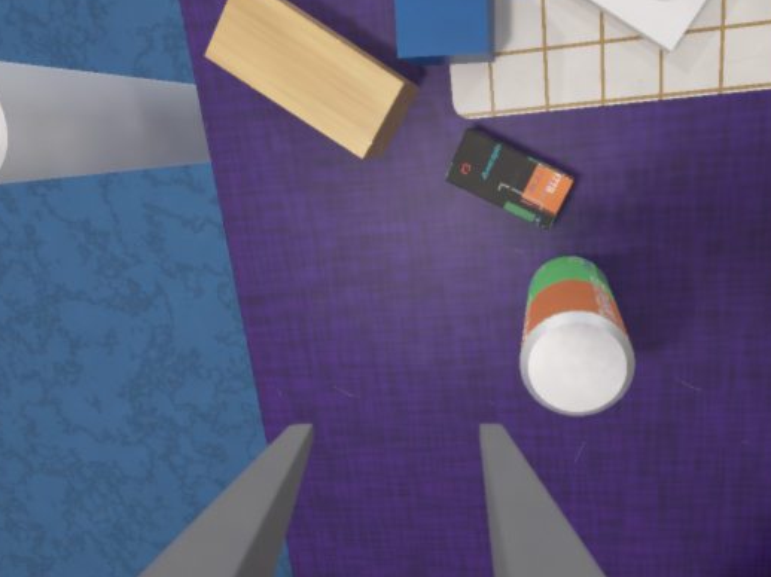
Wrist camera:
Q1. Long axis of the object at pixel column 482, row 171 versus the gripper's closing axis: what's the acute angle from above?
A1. 24 deg

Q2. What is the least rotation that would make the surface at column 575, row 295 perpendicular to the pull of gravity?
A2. 90 deg

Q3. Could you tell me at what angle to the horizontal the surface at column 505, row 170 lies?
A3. 0 deg

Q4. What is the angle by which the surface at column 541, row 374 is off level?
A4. 0 deg

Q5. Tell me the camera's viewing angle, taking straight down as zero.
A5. 21 deg

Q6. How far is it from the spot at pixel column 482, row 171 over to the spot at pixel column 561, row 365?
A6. 14.7 cm

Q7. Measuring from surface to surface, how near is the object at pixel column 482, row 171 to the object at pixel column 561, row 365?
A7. 2.2 cm

